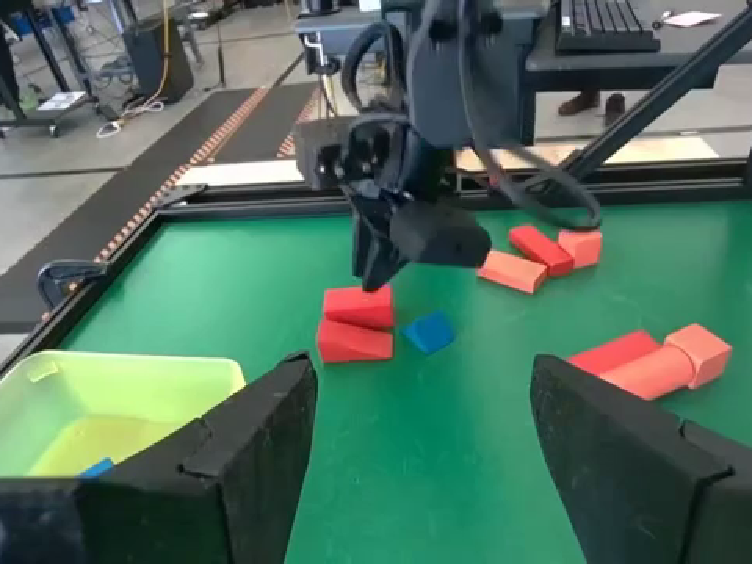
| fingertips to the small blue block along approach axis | 30.4 cm |
